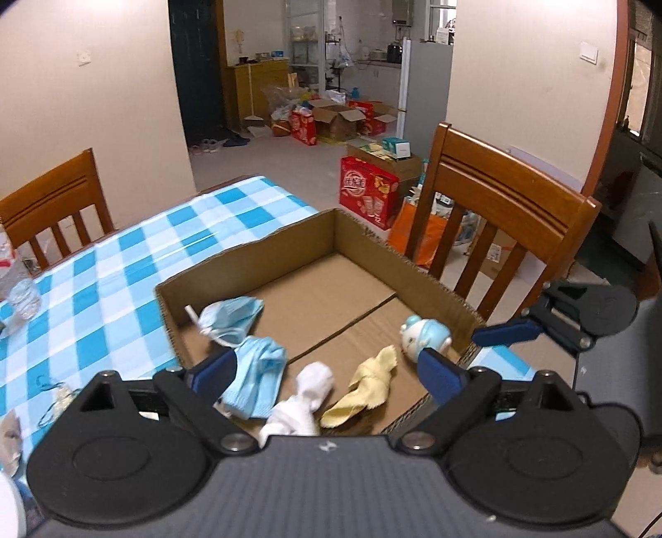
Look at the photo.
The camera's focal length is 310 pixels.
The distance from the camera to the yellow cloth located at column 363, row 391 is 0.255 metres.
Measured from the camera, the white rolled sock located at column 308, row 397 is 0.252 metres away.
The depth offset of the surface at column 341, row 74 relative to the surface at column 435, row 226 is 2.193 metres.
The segment joining the yellow cloth located at column 363, row 391 and the cardboard box located at column 286, row 244 has a length of 0.201 metres.
Between the surface at column 434, row 172 and the surface at column 340, row 43, the one that lies farther from the camera is the surface at column 340, row 43.
